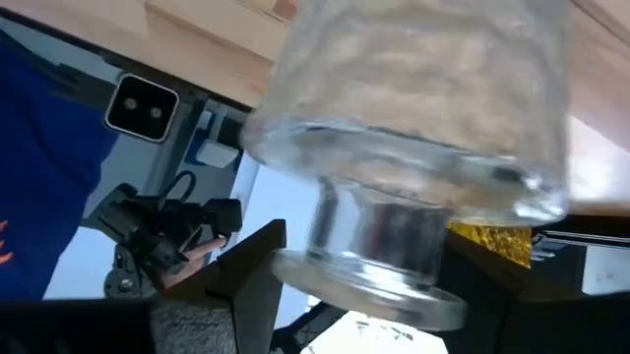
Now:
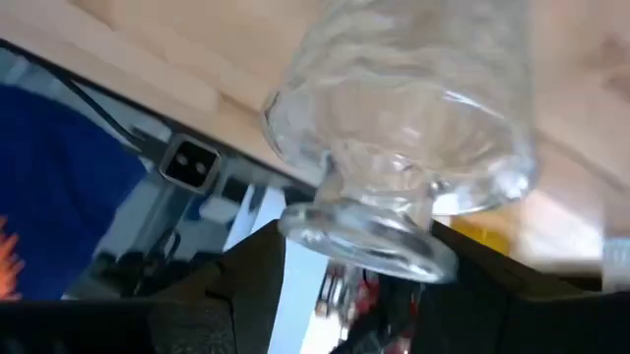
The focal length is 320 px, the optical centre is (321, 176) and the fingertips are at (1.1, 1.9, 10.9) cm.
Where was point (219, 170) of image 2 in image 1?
[178, 113]
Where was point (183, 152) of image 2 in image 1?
[130, 94]
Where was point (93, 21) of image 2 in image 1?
out of view
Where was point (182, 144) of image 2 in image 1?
[124, 81]
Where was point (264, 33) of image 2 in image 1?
out of view
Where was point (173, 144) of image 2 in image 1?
[118, 83]
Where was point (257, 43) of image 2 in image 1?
out of view
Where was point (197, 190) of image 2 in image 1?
[161, 141]
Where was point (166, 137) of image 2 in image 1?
[110, 75]
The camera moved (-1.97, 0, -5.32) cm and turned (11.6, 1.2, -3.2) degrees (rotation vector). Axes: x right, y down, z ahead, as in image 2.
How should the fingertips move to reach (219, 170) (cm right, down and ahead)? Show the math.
Same point in image 1: (178, 113)
Lens distortion: small
With the camera's turn undone = (178, 113) rotated by (-11.6, -1.2, 3.2) degrees = (175, 170)
Shift in x = 175 - 219 = -44 px
Pixels from centre = 175 - 321 = -146 px
Depth = (focal length * move right - pixels from centre * move ahead) / shift = (320 * (-1.97) - (-146) * (-5.32)) / (-44) = (-630.4 - 776.72) / (-44) = -1407.12 / (-44) = 32.0 cm
Right of the camera = (x - centre x) * depth / focal length = (219 - 321) * 32.0 / 320 = -10.2 cm
Down from the camera = (y - centre y) * depth / focal length = (170 - 176) * 32.0 / 320 = -0.6 cm
Offset = (right, down, depth) - fingertips = (-10.2, -0.6, 32.0) - (1.1, 1.9, 10.9) = (-11.3, -2.5, 21.1) cm
If I closed now, would that point be between the fingertips? no
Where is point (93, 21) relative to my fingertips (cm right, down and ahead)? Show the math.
Same point in image 1: out of view, so can't triangulate
Depth: about 19.7 cm
Right of the camera: about -14.3 cm
Down from the camera: about -9.7 cm
Offset = (right, down, depth) - fingertips = (-14.3, -9.7, 19.7) - (1.1, 1.9, 10.9) = (-15.4, -11.6, 8.8) cm
If I closed now, would that point be between the fingertips? no
